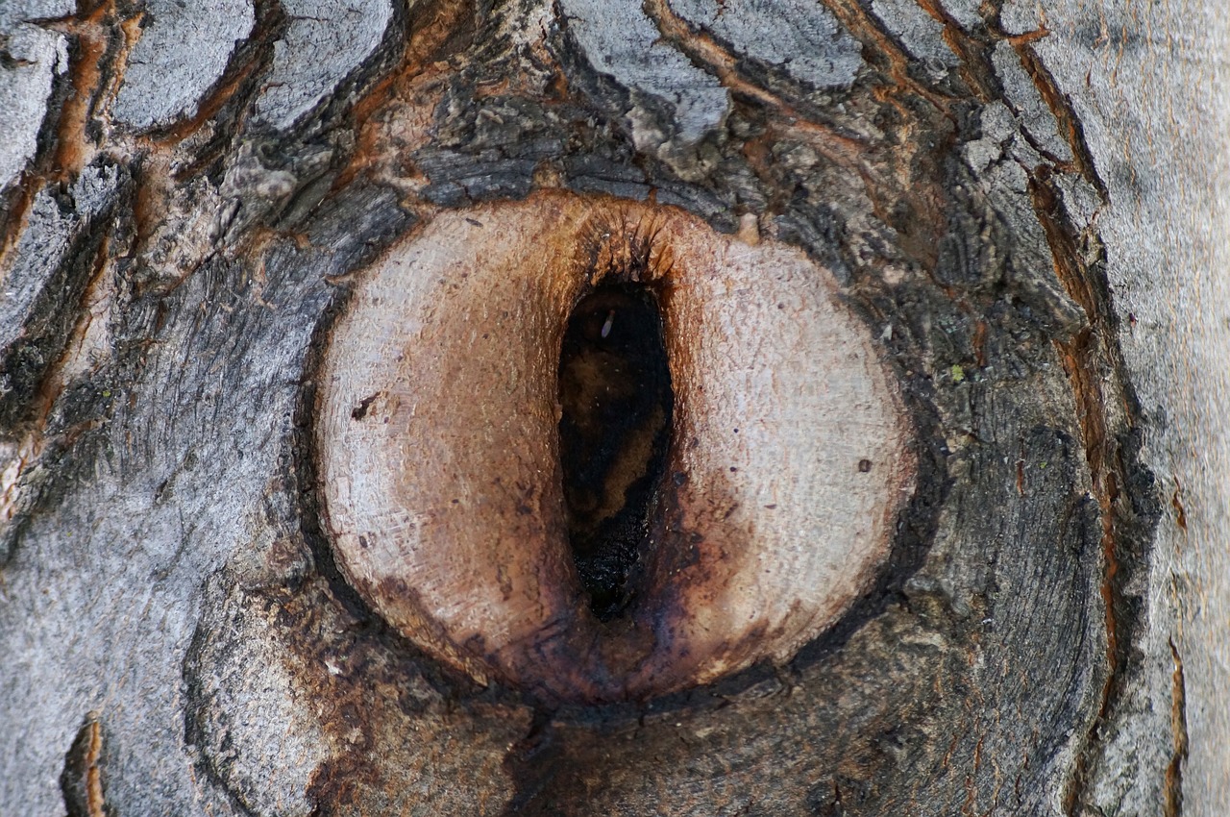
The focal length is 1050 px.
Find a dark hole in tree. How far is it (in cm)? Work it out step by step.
Pixel: (611, 437)
Edge pixels: (606, 619), (619, 284)
Apparent span = sqrt((619 - 606)**2 + (619 - 284)**2) = 335 px
Physical span ~ 8.7 cm
Depth = focal length * physical span / apparent span = 1050 * 8.7 / 335 = 27.3 cm
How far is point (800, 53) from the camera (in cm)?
22.2
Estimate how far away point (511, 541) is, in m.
0.226
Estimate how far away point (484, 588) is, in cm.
22.3
